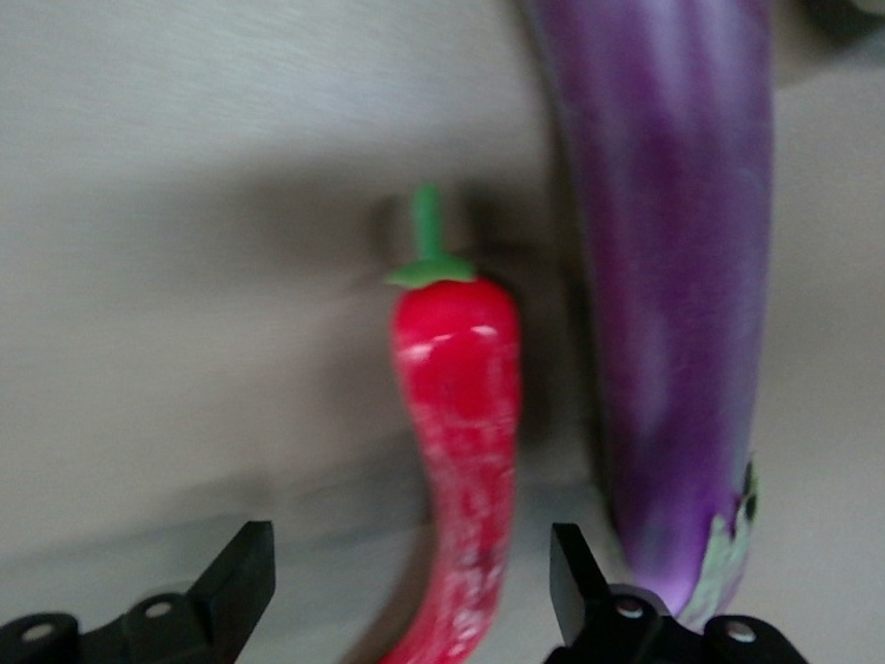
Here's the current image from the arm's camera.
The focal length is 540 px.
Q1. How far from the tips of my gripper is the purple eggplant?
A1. 5.4 inches

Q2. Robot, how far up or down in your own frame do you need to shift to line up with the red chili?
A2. 2.7 inches up

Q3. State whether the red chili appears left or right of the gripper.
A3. right

